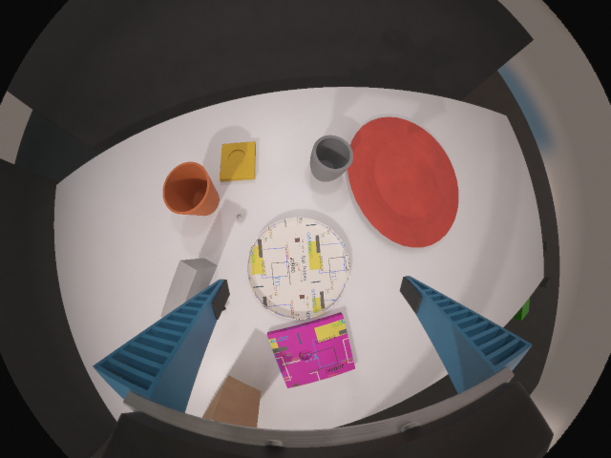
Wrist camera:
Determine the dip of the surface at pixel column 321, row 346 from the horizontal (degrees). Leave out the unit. 0
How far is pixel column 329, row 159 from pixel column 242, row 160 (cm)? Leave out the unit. 13.9
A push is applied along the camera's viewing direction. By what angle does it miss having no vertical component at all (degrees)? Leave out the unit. 81
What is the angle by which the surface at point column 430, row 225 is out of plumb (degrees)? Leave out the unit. 77
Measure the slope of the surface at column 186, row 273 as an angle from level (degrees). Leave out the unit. 0
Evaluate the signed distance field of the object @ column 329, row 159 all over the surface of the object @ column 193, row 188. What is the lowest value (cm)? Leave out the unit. 13.3
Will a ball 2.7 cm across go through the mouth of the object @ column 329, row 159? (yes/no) yes
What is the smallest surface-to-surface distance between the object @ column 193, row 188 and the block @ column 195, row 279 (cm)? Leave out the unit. 5.4
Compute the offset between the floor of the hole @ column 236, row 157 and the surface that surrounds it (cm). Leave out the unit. 0.4
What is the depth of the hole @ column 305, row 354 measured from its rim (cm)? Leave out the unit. 0.7
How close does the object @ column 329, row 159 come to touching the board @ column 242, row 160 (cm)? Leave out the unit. 8.4
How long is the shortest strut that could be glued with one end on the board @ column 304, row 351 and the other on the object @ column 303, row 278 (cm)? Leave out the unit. 1.0
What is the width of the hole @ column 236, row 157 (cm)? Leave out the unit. 2.8
